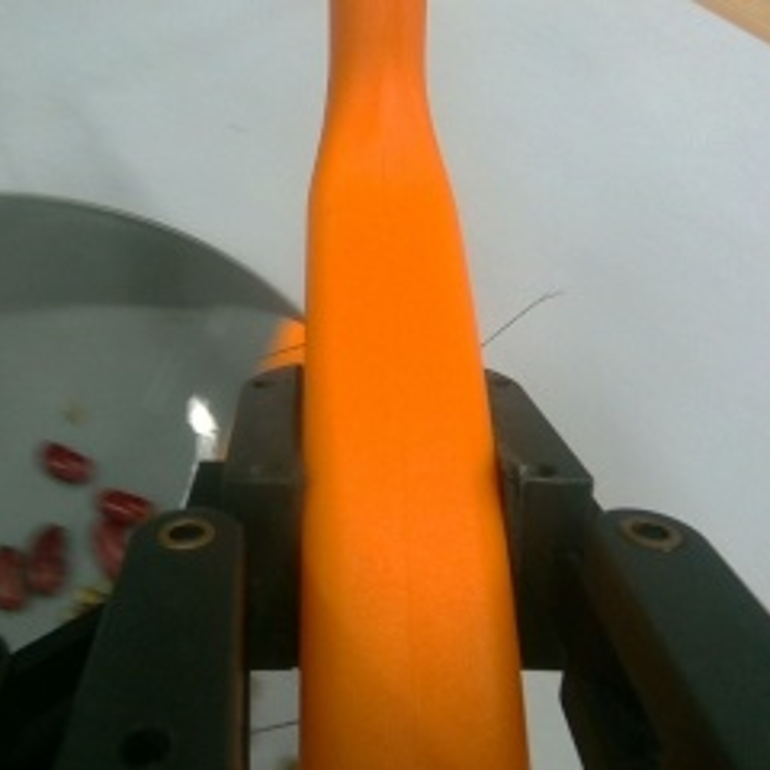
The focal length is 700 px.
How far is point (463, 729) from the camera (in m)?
0.067
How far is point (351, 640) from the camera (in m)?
0.072
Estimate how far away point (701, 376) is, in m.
0.201
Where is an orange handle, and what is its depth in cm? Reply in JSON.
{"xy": [412, 691], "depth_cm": 6.9}
